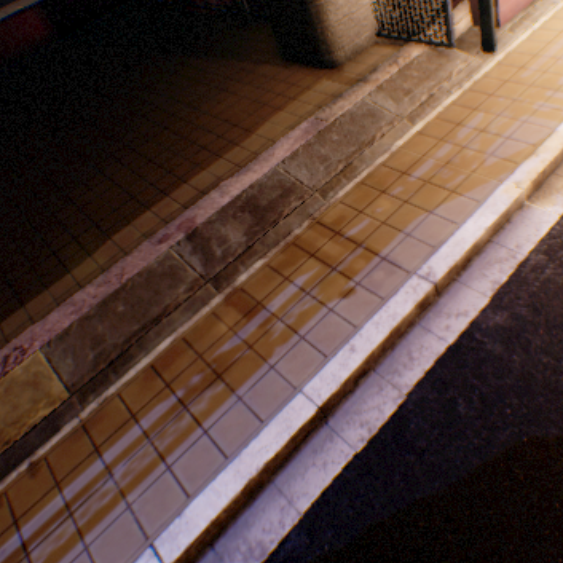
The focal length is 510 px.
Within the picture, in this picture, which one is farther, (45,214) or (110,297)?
(45,214)

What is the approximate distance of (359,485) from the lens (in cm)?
393

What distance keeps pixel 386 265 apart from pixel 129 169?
4315mm

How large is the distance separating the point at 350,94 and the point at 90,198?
3870 mm

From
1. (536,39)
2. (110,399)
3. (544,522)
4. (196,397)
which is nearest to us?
(544,522)

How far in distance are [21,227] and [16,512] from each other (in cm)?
403

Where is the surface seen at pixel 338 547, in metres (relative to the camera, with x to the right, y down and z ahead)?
(0.41, 1.79, 3.73)

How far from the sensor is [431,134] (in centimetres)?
594

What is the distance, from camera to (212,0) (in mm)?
14775

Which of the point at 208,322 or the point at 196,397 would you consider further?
the point at 208,322

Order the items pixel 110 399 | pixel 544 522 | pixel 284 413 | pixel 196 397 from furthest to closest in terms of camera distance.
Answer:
1. pixel 110 399
2. pixel 196 397
3. pixel 284 413
4. pixel 544 522

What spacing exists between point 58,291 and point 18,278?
2.61ft

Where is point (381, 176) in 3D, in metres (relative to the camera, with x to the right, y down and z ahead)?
(1.18, -1.24, 5.75)

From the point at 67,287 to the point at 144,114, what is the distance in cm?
383

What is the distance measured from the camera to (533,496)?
3.48 meters

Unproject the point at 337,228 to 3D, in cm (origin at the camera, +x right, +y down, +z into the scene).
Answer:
(61, -59, 543)

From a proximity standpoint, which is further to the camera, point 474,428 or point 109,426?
point 109,426

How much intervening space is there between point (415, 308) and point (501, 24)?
5.15m

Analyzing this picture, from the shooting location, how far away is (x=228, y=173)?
6501 millimetres

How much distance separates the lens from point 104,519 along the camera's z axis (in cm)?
426

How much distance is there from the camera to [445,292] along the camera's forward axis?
469 cm

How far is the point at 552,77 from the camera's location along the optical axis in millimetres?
5889

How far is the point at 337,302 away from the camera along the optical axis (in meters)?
4.80
